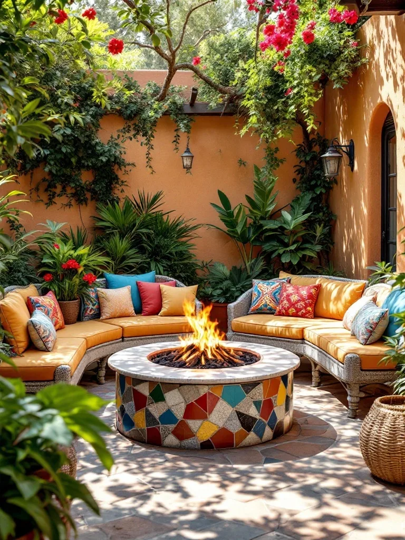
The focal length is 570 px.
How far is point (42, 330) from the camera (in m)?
5.02
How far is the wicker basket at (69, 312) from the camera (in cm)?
648.0
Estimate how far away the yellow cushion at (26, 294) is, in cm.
595.3
